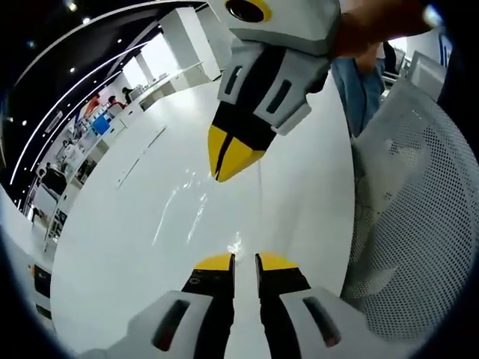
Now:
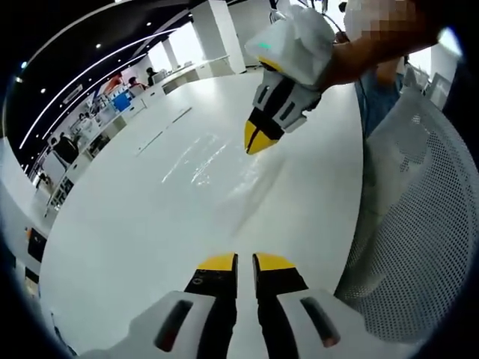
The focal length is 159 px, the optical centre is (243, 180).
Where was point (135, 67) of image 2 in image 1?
[111, 86]
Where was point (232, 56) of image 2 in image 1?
[205, 62]
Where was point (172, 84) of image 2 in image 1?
[149, 99]
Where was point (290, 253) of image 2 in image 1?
hidden
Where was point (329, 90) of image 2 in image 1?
hidden
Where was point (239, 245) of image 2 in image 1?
hidden
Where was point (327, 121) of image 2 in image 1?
[308, 127]
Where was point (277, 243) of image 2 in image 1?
hidden
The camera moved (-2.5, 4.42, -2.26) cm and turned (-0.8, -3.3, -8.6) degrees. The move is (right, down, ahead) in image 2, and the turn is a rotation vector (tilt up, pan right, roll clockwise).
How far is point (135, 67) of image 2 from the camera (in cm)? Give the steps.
Same point in image 1: (111, 86)
Lens distortion: too large to triangulate
Depth by eye: about 358.7 cm
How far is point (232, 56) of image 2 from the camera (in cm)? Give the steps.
Same point in image 1: (205, 62)
Lens distortion: too large to triangulate
Depth by eye: about 329.8 cm
